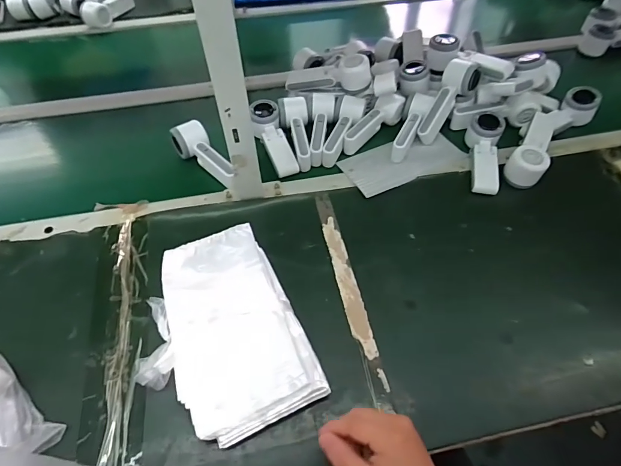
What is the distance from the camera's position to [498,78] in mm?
725

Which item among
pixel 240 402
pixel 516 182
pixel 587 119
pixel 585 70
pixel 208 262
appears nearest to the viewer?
pixel 240 402

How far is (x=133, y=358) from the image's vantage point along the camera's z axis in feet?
1.607

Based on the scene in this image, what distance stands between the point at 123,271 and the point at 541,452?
1204 mm

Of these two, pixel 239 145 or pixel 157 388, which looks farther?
pixel 239 145

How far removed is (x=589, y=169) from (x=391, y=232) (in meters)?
0.421

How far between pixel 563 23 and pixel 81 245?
1.369 m

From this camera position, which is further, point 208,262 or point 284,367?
point 208,262

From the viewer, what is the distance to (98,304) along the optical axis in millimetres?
540

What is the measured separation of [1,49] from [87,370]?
1337 mm

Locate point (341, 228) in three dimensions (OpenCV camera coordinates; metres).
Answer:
(0.049, -0.007, 0.612)

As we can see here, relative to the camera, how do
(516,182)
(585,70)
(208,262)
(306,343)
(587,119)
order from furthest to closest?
1. (585,70)
2. (587,119)
3. (516,182)
4. (208,262)
5. (306,343)

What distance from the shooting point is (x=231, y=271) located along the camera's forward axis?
51.8 centimetres

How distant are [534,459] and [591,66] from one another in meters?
1.060

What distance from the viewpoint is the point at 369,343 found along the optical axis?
0.505m

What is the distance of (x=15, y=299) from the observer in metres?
0.546

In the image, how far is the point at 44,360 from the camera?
1.633ft

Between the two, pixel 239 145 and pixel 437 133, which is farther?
pixel 437 133

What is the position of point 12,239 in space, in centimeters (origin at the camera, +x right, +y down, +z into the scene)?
(-46.6, 1.0, 60.0)

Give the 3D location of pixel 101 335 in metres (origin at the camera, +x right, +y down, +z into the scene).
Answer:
(-0.280, 0.137, 0.513)

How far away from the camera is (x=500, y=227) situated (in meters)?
0.616

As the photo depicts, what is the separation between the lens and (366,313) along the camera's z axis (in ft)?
1.736
